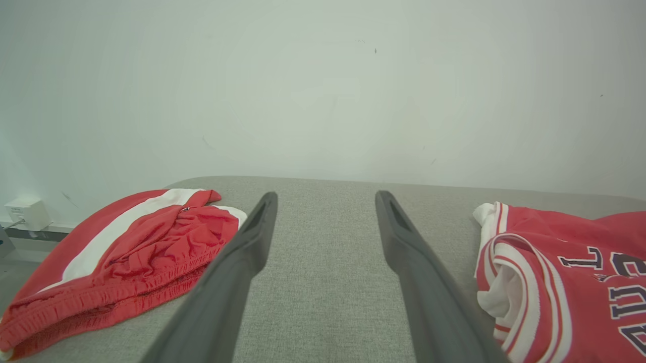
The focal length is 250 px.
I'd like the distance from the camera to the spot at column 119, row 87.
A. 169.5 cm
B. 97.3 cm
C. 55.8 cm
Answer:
C
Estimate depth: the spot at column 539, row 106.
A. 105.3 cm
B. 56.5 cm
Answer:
B
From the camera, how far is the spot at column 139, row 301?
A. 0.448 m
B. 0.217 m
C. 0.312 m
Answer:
B
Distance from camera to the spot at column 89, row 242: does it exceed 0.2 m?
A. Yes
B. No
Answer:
A
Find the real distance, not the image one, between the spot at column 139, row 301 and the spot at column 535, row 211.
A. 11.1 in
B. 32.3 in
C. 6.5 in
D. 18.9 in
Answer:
D
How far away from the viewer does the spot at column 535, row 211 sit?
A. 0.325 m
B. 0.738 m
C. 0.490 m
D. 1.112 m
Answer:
A
